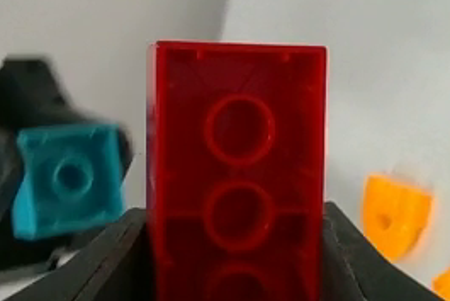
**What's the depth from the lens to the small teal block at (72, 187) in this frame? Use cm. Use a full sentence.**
From the lens, the small teal block at (72, 187) is about 22.1 cm away.

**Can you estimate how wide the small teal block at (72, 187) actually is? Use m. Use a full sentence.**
In reality, the small teal block at (72, 187) is 0.033 m wide.

